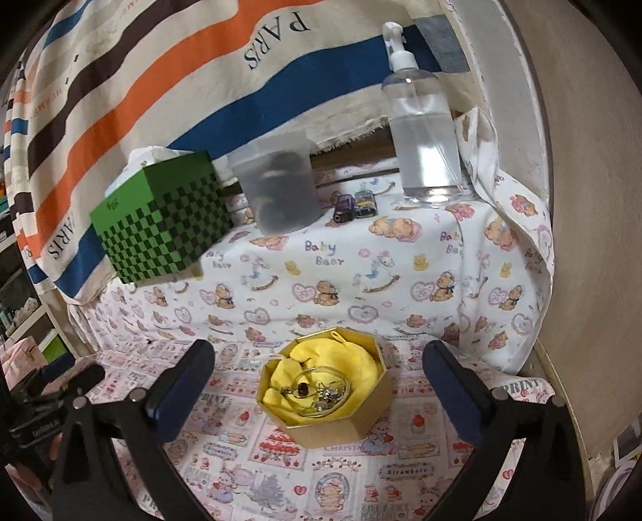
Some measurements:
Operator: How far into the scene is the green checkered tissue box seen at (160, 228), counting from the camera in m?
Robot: From where the picture was taken, the green checkered tissue box seen at (160, 228) is about 0.236 metres away.
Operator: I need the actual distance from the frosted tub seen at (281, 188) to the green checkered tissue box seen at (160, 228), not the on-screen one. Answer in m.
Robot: The segment joining the frosted tub seen at (281, 188) and the green checkered tissue box seen at (160, 228) has a length of 0.147 metres.
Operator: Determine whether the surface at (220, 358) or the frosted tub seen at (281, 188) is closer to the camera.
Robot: Weighing the surface at (220, 358) against the frosted tub seen at (281, 188) for camera distance, the nearer is the frosted tub seen at (281, 188).
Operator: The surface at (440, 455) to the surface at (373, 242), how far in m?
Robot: A straight line from the surface at (440, 455) to the surface at (373, 242) would be 0.202 metres long.
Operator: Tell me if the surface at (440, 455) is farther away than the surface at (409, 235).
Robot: no
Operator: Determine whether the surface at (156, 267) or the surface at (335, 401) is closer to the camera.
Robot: The nearer to the camera, of the surface at (156, 267) and the surface at (335, 401), is the surface at (335, 401).
